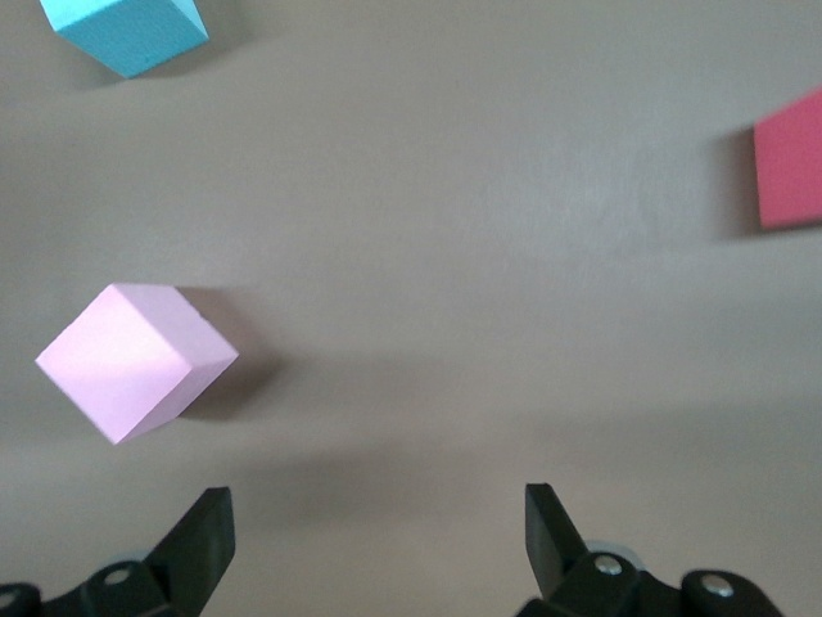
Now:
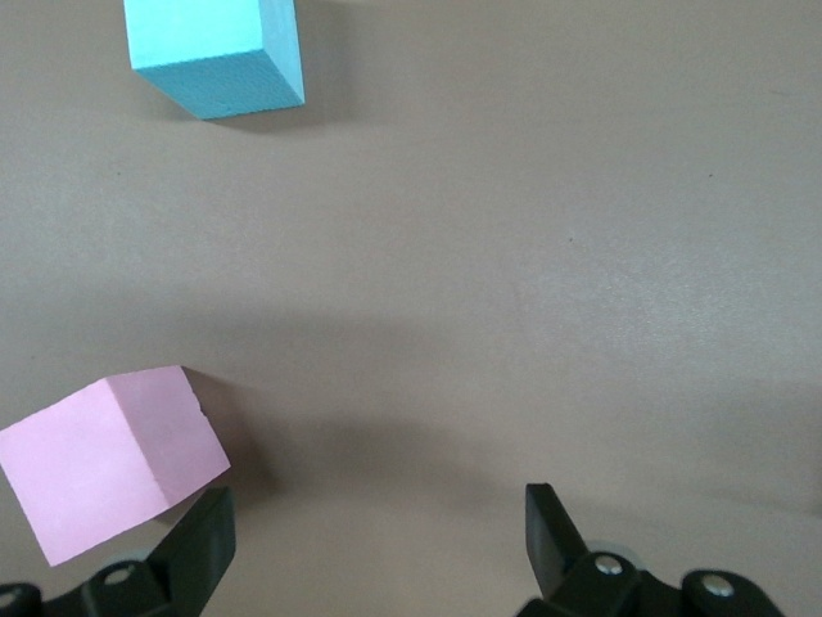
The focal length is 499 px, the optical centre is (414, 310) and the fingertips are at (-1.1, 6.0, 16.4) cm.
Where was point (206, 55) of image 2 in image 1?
[111, 2]
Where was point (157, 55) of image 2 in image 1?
[71, 11]
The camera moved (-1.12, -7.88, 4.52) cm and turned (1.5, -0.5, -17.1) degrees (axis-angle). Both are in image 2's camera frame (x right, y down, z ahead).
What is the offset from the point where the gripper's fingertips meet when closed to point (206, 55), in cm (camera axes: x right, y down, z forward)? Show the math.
Same point in image 1: (111, 2)
Lens distortion: small
With the camera's turn undone = (111, 2) rotated by (-1.5, 0.5, 17.1) degrees = (222, -52)
Shift in y = -52 − 55 = -107 px
Pixels from centre = -52 − 310 = -362 px
Depth = (focal length × move down − pixels from centre × move ahead) / shift = (499 × (-7.88) − (-362) × 4.52) / (-107) = (-3932.12 − (-1636.24)) / (-107) = -2295.88 / (-107) = 21.5 cm
Right of the camera ≈ -9.0 cm
Down from the camera ≈ -11.2 cm
From the fingertips = (right, down, depth) − fingertips = (-9.0, -11.2, 21.5) − (-1.1, 6.0, 16.4) = (-7.9, -17.2, 5.1) cm
Between the fingers? no
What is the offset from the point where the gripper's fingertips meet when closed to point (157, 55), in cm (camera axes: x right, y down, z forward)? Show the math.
Same point in image 1: (71, 11)
Lens distortion: small
With the camera's turn undone = (71, 11) rotated by (-1.5, 0.5, 17.1) degrees = (182, -55)
Shift in y = -55 − 55 = -110 px
Pixels from centre = -55 − 310 = -365 px
Depth = (focal length × move down − pixels from centre × move ahead) / shift = (499 × (-7.88) − (-365) × 4.52) / (-110) = (-3932.12 − (-1649.8)) / (-110) = -2282.32 / (-110) = 20.7 cm
Right of the camera ≈ -10.8 cm
Down from the camera ≈ -10.7 cm
From the fingertips = (right, down, depth) − fingertips = (-10.8, -10.7, 20.7) − (-1.1, 6.0, 16.4) = (-9.7, -16.7, 4.3) cm
Between the fingers? no
